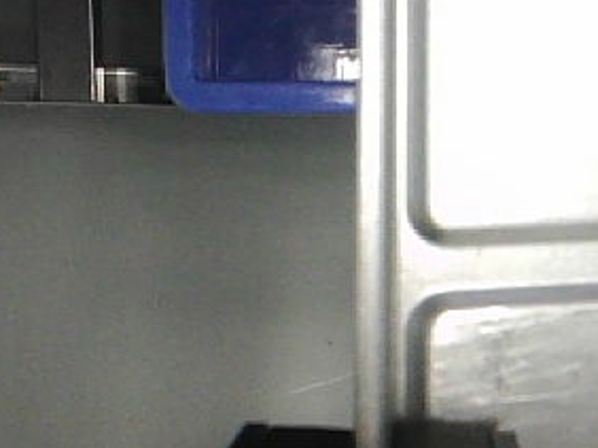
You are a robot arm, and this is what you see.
pixel (414,364) distance to camera (centimeters): 12
distant one of pixel (543,47), pixel (92,281): pixel (92,281)
pixel (569,245) depth estimate (centimeters): 12
pixel (505,385) distance from pixel (543,47) (centimeters): 4
distance camera to pixel (577,79) (centimeters): 12
pixel (461,368) depth (centimeters): 12
lens-to-pixel (505,385) distance (centimeters): 12
